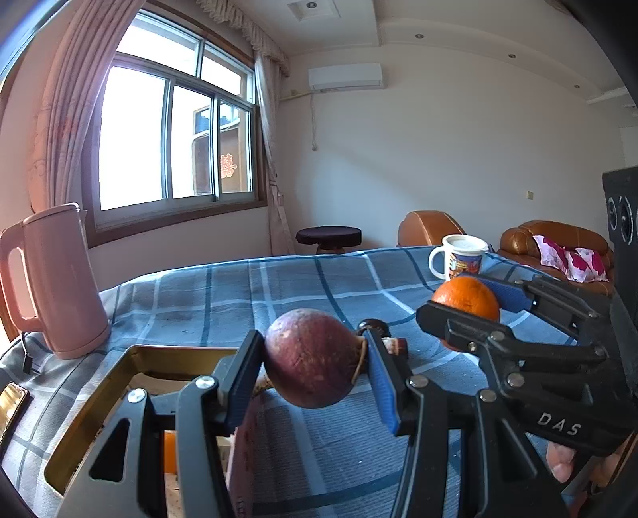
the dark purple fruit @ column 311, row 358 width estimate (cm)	4.5
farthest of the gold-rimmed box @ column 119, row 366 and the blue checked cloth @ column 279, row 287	blue checked cloth
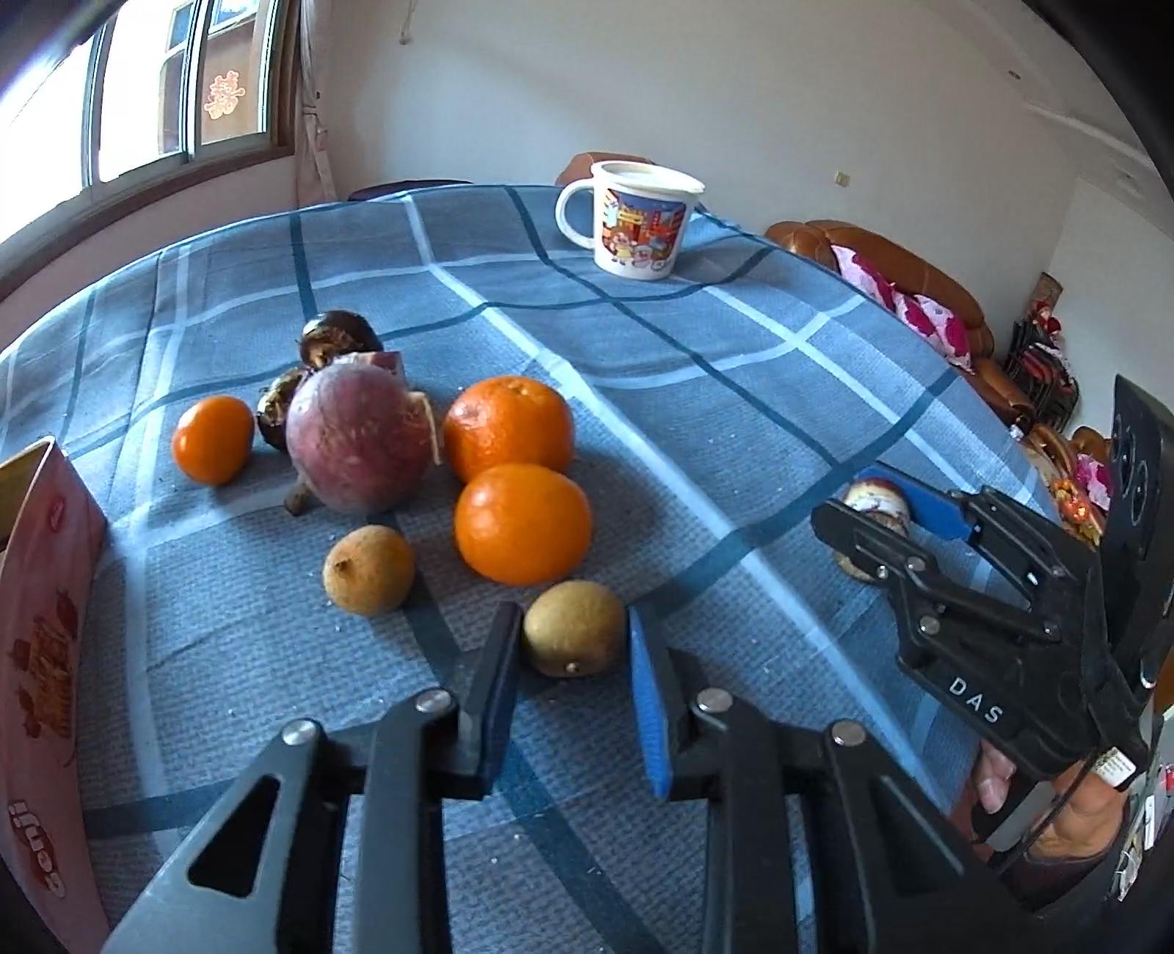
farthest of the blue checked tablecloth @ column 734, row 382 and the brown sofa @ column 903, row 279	brown sofa
